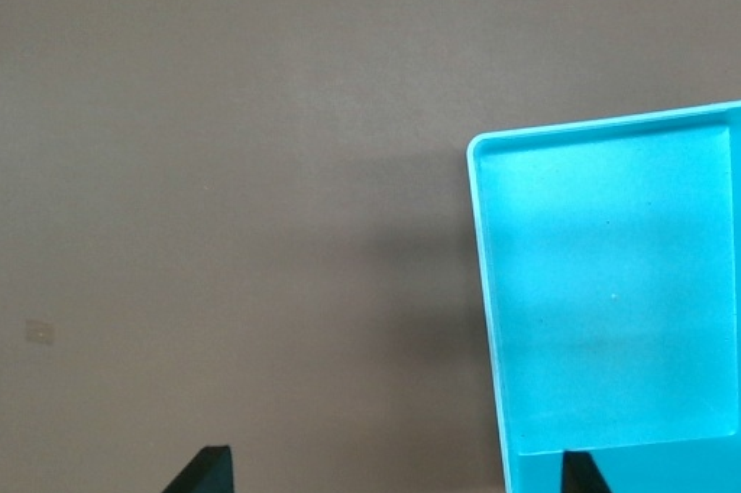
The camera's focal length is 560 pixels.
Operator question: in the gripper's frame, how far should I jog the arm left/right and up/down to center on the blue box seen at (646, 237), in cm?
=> right: 20.0 centimeters and up: 4.1 centimeters
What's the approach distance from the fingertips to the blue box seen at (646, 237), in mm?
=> 343 millimeters
